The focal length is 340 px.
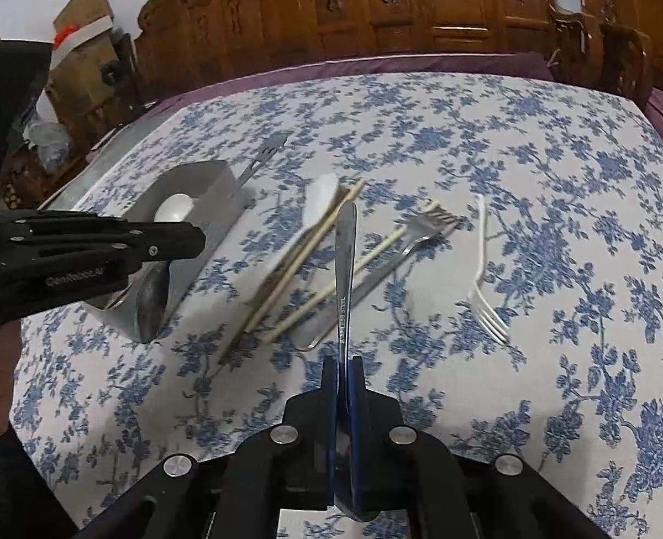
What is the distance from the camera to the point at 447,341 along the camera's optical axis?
0.699ft

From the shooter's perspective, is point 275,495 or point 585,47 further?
point 585,47

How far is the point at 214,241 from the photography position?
1.102 ft

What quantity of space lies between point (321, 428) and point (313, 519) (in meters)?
0.126

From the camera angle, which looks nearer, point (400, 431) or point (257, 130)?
point (400, 431)

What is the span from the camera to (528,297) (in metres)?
0.216

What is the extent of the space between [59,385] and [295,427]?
35.9 cm

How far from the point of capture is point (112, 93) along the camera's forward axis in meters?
1.463

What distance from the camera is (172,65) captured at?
147.8 centimetres

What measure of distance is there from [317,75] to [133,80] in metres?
1.336

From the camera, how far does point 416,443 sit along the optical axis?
2.90 inches

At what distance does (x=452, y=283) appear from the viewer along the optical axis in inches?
9.52

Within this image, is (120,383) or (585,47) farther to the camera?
(585,47)

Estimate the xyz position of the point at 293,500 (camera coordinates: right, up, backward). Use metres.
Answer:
(-0.009, -0.052, -0.064)

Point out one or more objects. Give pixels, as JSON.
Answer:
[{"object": "steel knife", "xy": [345, 265]}]

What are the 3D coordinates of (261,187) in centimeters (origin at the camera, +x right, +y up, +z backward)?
(-8.5, 9.9, -39.7)

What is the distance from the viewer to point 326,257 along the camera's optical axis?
0.291 metres

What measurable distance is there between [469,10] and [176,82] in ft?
4.914
